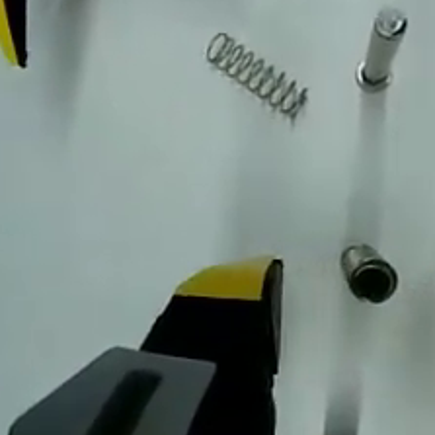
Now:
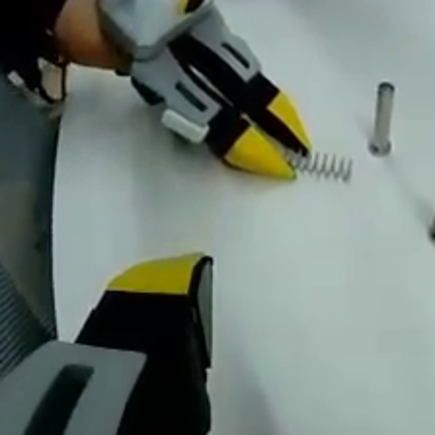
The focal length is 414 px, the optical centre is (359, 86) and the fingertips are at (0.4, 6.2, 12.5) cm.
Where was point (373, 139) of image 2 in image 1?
[365, 66]
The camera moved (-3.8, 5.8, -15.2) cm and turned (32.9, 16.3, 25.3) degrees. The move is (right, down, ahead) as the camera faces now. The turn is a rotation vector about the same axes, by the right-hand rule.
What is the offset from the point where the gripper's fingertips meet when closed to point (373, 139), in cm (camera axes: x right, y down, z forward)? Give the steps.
In image 1: (365, 66)
Lens distortion: small
Without the rotation = (365, 66) rotated by (-32.9, -16.3, -25.3) degrees = (286, 353)
Parallax in y = 353 - 139 = 214 px
Pixels from centre = 353 - 86 = 267 px
Depth = (focal length * move down - pixels from centre * move ahead) / parallax = (414 * 5.8 - 267 * (-15.2)) / 214 = (2401.2 - (-4058.4)) / 214 = 6459.6 / 214 = 30.2 cm
Right of the camera = (x - centre x) * depth / focal length = (373 - 359) * 30.2 / 414 = 1.0 cm
Down from the camera = (y - centre y) * depth / focal length = (139 - 86) * 30.2 / 414 = 3.9 cm
From the fingertips = (right, down, depth) - fingertips = (1.0, 3.9, 30.2) - (0.4, 6.2, 12.5) = (0.6, -2.3, 17.7) cm
Would closing now pinch that exact spot? no
